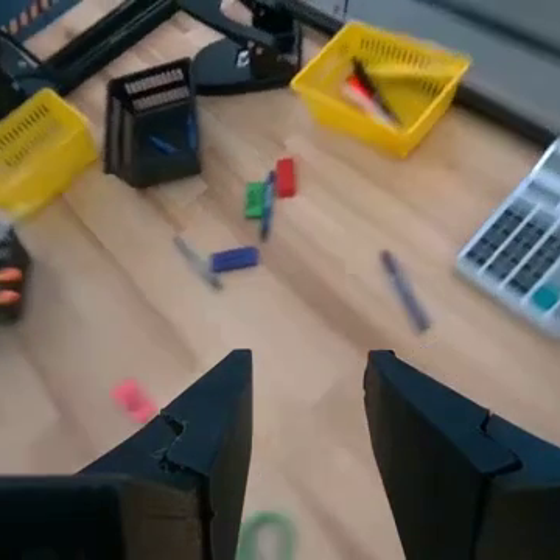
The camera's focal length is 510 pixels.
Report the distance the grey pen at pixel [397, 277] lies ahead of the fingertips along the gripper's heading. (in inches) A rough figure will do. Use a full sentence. Along the gripper's pointing direction, the grey pen at pixel [397, 277] lies ahead of the fingertips by 14 inches.
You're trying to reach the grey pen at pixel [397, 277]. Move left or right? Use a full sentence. The lateral correction needed for the grey pen at pixel [397, 277] is to the right.
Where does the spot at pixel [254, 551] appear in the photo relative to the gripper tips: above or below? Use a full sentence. The spot at pixel [254, 551] appears below the gripper tips in the photo.
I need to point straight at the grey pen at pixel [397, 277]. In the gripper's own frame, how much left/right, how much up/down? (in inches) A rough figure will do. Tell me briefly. Move 4 inches right and 4 inches down.
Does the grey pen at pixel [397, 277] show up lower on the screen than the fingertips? No.
